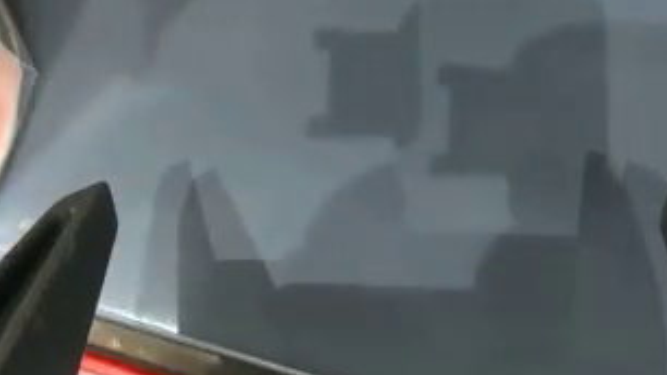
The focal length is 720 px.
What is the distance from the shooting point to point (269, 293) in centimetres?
18.1

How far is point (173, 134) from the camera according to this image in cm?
19.0

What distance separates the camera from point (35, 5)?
192 mm

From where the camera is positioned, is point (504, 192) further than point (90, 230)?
Yes

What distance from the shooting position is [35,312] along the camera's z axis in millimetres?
91

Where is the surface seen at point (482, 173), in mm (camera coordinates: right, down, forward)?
(39, -3, 185)

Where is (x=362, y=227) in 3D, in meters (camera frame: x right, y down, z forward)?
(0.008, 0.011, 0.185)

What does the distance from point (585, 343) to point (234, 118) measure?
0.107m

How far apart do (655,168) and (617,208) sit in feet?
0.043

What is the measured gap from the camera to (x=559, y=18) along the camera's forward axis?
0.184 m

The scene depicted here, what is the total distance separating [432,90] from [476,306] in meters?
0.057

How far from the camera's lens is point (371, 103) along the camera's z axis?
0.619 ft

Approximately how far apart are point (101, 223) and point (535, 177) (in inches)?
4.38

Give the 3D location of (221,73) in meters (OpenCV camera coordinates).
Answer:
(-0.030, -0.030, 0.191)

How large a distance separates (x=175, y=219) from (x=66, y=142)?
36 mm

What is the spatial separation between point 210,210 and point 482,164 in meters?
0.071

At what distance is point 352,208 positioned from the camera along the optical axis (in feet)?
0.609

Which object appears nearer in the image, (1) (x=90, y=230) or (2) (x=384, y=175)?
(1) (x=90, y=230)

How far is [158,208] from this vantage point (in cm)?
18.6

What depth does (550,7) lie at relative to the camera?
184 mm
